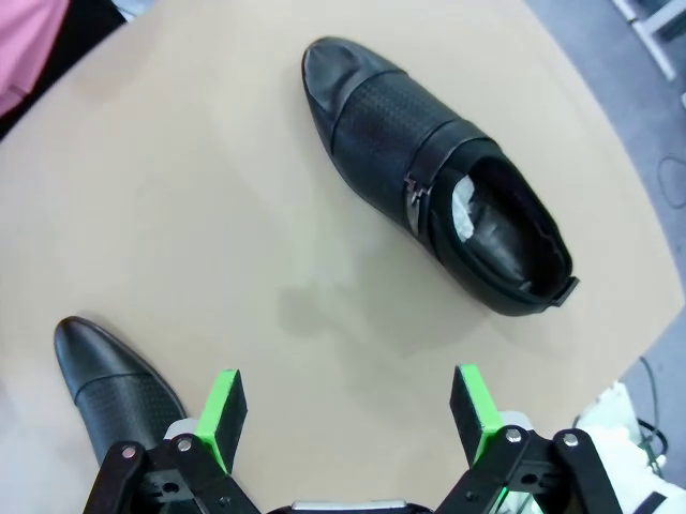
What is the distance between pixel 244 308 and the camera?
317 millimetres

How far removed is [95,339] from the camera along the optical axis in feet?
0.943

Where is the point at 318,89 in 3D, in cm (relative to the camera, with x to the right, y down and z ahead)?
(-1.9, -13.8, 28.6)

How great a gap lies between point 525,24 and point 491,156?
22.6 centimetres

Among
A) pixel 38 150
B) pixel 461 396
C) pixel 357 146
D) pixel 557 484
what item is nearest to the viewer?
pixel 557 484

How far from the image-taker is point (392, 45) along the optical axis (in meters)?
0.313

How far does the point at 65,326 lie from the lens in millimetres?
284

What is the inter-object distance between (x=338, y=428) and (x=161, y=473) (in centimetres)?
25.8

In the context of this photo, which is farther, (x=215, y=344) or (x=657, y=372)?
(x=657, y=372)

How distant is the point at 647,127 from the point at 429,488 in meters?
1.709

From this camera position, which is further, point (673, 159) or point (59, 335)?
point (673, 159)

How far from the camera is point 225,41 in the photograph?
1.018 ft

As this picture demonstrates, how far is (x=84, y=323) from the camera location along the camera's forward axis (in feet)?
0.956

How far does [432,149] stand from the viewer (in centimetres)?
23.1

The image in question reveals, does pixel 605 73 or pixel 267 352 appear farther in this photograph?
pixel 605 73

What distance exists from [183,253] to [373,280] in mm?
162

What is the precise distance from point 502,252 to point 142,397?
0.309 m

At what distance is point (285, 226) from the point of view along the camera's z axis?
316 mm

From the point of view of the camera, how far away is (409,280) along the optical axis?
1.046ft

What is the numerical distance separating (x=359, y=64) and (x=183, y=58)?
0.170m

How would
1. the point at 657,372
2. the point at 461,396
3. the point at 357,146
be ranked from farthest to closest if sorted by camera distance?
the point at 657,372 > the point at 357,146 > the point at 461,396

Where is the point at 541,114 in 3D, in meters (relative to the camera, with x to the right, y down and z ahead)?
(0.188, -0.143, 0.317)

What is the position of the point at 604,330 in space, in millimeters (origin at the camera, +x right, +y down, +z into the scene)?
(259, 65, 324)
